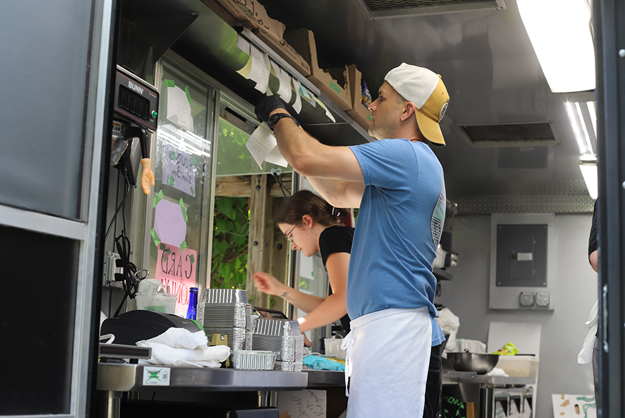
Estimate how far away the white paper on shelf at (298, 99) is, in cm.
322.9
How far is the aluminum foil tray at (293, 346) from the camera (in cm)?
219.1
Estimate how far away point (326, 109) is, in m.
3.582
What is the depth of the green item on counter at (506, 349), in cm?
695.1
